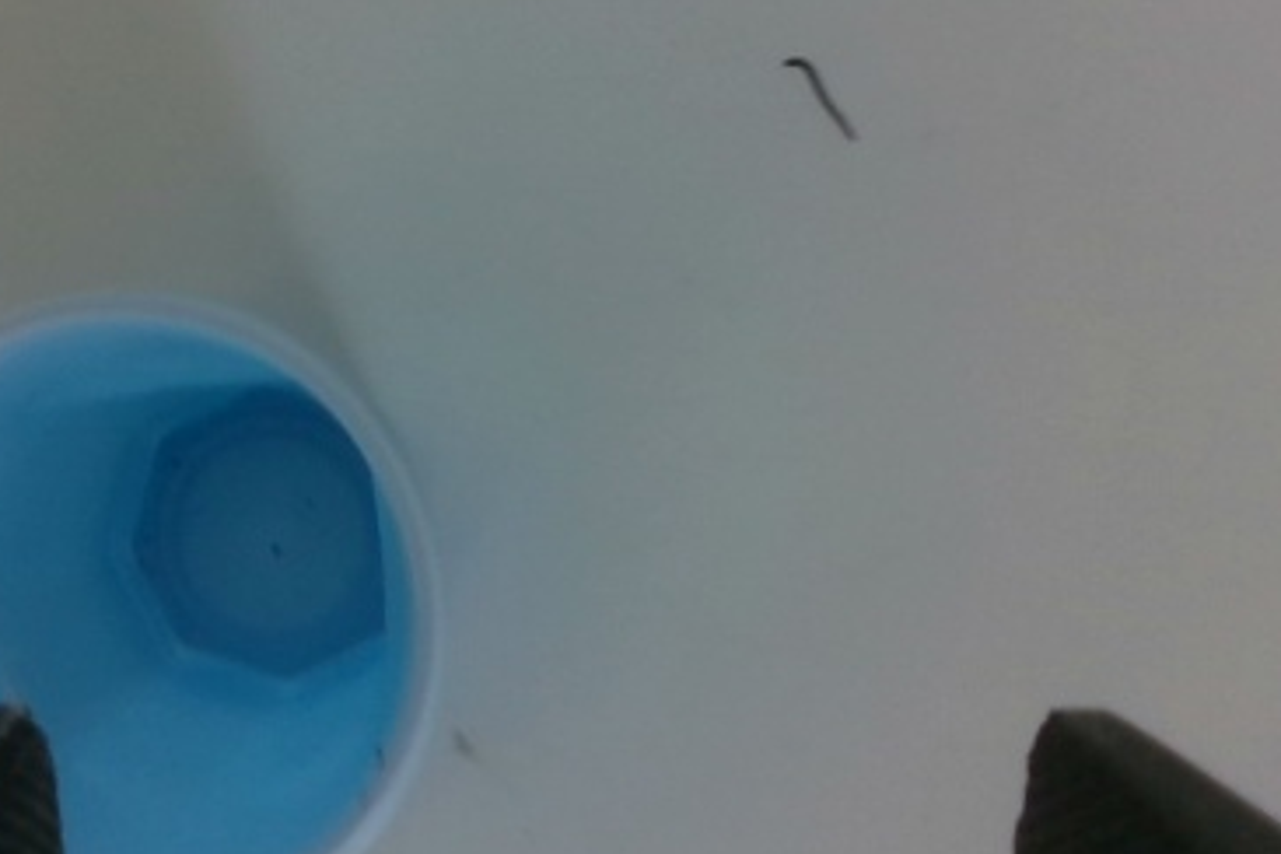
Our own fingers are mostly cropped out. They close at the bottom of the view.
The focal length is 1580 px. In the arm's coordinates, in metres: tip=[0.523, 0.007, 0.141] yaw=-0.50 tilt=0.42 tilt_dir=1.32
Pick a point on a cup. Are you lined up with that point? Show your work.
Cup: at (134, 610)
Where the gripper would land: (581, 655)
Error right in the picture ≈ -0.069 m
Error up in the picture ≈ 0.007 m
Picture right, in the arm's axes = (cos(yaw), sin(yaw)) = (cos(-0.50), sin(-0.50)) = (0.878, -0.479)
Picture up, in the arm's axes = (-sin(yaw), cos(yaw)) = (0.479, 0.878)
Move = error right × picture right + error up × picture up = -0.069 × (0.878, -0.479) + 0.007 × (0.479, 0.878) = (-0.057, 0.039) m
New position = tip + move = (0.523, 0.007) + (-0.057, 0.039) = (0.466, 0.046) m
Distance to move = √((-0.057)² + 0.039²) = 0.069 m
Lined up (within 0.02 m)? 0.069 ≥ 0.02, so no
